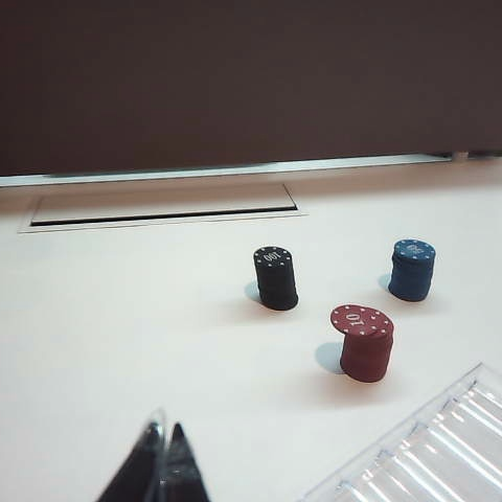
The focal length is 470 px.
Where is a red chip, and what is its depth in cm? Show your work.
Location: (352, 319)
Edges: (330, 316), (392, 326)
Span in the image = √((392 - 330)² + (326 - 316)²) = 63 px
Physical span ≈ 5.0 cm
Distance = focal length × physical span / span in the image = 470 × 5.0 / 63 = 37.3 cm
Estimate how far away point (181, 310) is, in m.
0.494
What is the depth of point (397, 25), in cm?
67.1
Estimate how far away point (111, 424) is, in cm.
37.4
